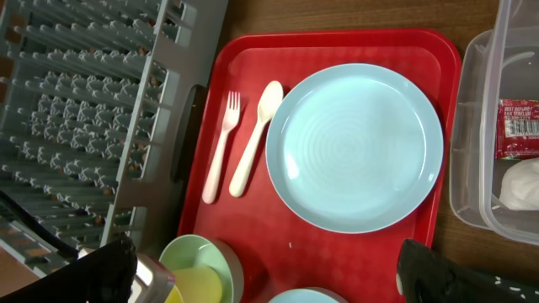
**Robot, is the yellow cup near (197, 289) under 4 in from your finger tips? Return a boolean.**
False

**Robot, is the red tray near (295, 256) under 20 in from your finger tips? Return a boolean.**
True

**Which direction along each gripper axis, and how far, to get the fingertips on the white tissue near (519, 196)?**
Right: 8.0 in, down: 2.1 in, forward: 4.5 in

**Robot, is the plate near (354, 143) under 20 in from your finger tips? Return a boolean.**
True

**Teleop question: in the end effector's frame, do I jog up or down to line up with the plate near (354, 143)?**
Down

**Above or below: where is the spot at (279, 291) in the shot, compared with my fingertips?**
Below

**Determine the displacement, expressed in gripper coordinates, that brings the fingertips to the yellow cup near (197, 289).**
Left: 3.0 in, down: 7.3 in, forward: 5.2 in

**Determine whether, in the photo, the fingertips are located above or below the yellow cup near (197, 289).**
Above

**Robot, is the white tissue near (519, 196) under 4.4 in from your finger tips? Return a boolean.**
False

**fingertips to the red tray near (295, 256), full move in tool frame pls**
Right: 1.3 in, down: 6.9 in, forward: 6.6 in

